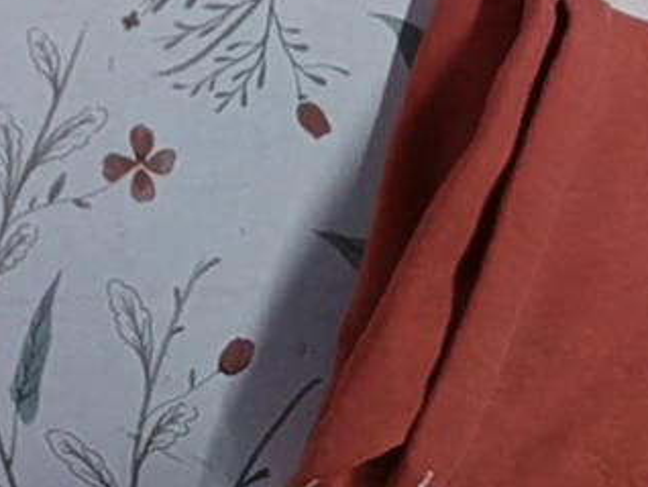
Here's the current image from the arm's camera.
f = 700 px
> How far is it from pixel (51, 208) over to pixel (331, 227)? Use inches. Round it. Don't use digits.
two inches
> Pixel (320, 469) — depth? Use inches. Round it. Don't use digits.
five inches
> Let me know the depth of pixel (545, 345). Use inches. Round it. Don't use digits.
five inches
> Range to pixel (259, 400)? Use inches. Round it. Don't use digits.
five inches
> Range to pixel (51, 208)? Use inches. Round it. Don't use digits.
five inches
